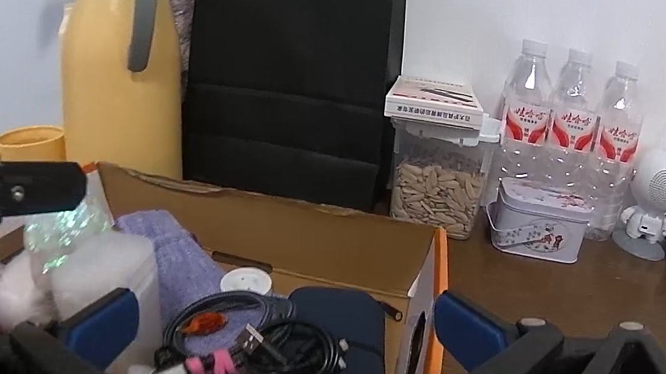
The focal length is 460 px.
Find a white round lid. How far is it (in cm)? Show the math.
Position in the image: (247, 278)
Edges: (222, 278), (272, 282)
Size in pixels = √((272 − 222)² + (282 − 278)²) = 50 px
Physical size ≈ 4.0 cm
Distance from the camera = focal length × physical size ÷ size in pixels = 460 × 4.0 ÷ 50 = 36.8 cm
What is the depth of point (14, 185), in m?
0.128
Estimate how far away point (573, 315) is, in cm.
34.2
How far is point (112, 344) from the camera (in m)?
0.109
